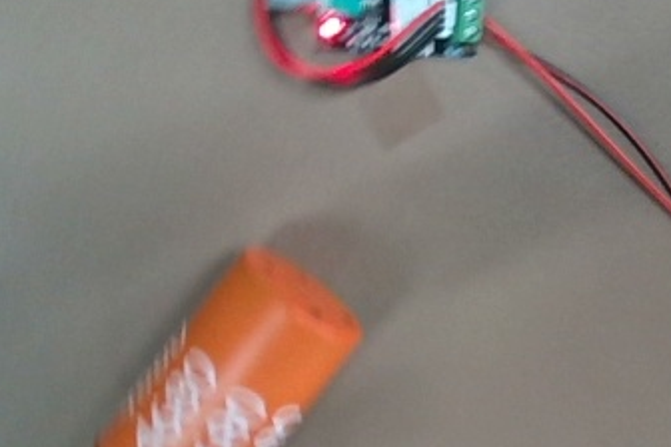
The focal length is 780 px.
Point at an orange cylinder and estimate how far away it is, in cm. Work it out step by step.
Pixel: (226, 392)
Edge pixels: (164, 350), (279, 443)
Size in the image = √((279 - 164)² + (443 - 350)²) = 148 px
Actual size ≈ 4.5 cm
Depth = focal length · actual size / size in the image = 780 · 4.5 / 148 = 23.7 cm
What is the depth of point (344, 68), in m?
0.23
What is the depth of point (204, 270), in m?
0.25
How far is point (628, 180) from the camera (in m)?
0.28
